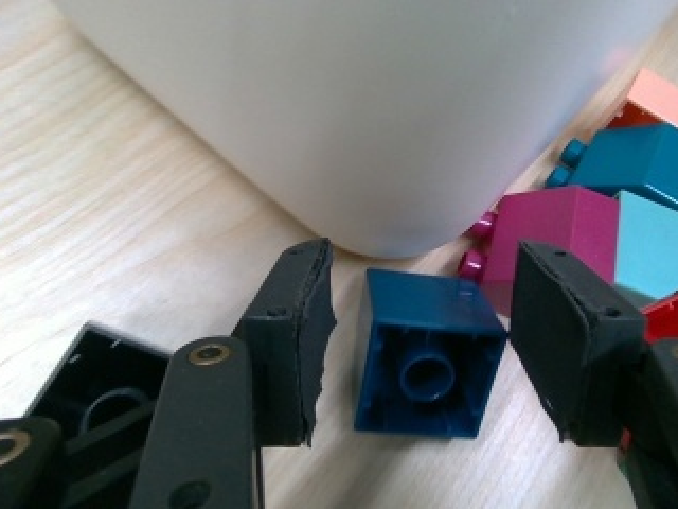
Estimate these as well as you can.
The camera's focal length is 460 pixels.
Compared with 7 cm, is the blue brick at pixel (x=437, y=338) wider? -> no
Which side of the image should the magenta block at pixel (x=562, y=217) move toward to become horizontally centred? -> left
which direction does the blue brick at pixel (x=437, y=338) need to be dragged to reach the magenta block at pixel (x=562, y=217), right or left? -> right
